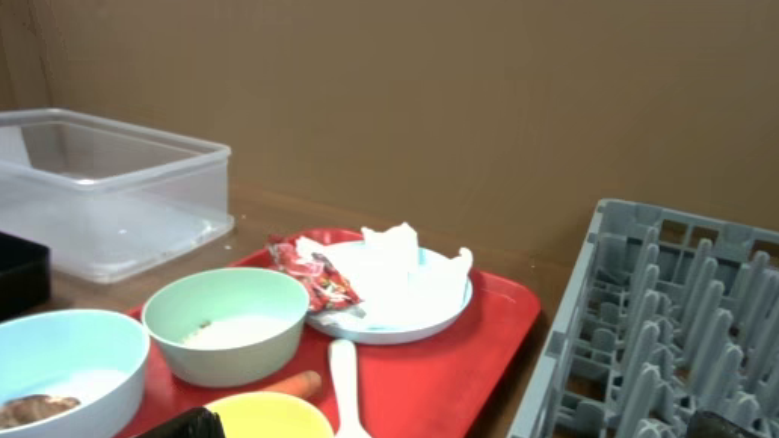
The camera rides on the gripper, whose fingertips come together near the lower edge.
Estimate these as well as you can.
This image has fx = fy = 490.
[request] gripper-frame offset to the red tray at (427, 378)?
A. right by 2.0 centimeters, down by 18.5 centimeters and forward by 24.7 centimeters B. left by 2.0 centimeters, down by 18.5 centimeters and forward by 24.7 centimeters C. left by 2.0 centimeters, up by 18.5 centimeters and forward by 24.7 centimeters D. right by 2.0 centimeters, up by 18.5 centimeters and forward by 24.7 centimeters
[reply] B.
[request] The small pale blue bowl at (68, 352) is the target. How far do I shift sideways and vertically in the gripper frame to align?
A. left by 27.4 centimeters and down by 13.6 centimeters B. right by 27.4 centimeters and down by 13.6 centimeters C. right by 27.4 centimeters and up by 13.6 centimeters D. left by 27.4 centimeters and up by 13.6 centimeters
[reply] A.
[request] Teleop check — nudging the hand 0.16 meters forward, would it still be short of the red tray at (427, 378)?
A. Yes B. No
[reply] A.
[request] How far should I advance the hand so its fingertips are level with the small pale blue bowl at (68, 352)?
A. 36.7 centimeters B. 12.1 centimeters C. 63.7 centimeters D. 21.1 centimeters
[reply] D.
